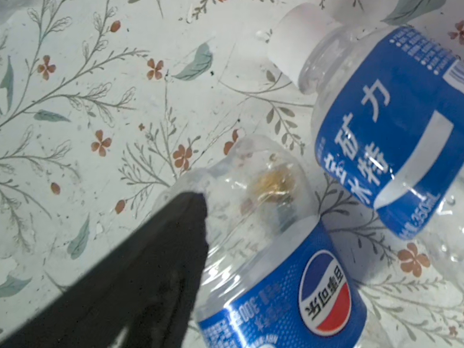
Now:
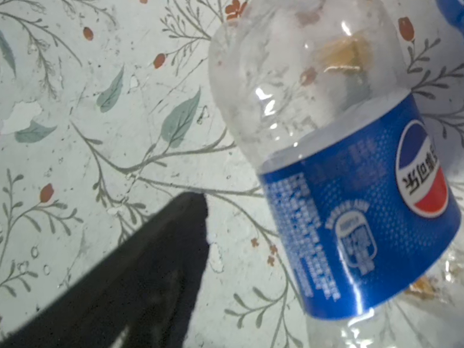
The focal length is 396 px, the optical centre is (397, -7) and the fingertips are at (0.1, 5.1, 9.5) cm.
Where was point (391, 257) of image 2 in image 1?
out of view
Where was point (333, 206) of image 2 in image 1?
[249, 343]
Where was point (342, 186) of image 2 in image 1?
[255, 325]
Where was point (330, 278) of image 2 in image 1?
out of view
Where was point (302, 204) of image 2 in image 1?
[226, 345]
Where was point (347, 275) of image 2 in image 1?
out of view
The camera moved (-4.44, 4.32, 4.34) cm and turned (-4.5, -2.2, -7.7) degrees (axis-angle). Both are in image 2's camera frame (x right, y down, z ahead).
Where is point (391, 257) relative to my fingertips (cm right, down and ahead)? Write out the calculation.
Same point in image 1: out of view, so can't triangulate
Depth by eye: about 11.1 cm
Right of the camera: about -0.2 cm
Down from the camera: about 6.9 cm
From the fingertips = (right, down, depth) - fingertips = (-0.2, 6.9, 11.1) - (0.1, 5.1, 9.5) = (-0.3, 1.8, 1.6) cm
Between the fingers? no
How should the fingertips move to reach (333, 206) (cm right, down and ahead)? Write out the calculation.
Same point in image 1: (249, 343)
Lens distortion: small
Corrected for the turn = (249, 343) rotated by (4.5, 2.2, 7.7) degrees = (234, 267)
Parallax in x = 234 - 333 = -99 px
Pixels from centre = 234 - 397 = -163 px
Depth = (focal length * move right - pixels from centre * move ahead) / parallax = (396 * (-4.44) - (-163) * 4.34) / (-99) = (-1758.24 - (-707.42)) / (-99) = -1050.82 / (-99) = 10.6 cm
Right of the camera: about -1.7 cm
Down from the camera: about 5.3 cm
From the fingertips = (right, down, depth) - fingertips = (-1.7, 5.3, 10.6) - (0.1, 5.1, 9.5) = (-1.8, 0.2, 1.1) cm
Between the fingers? maybe
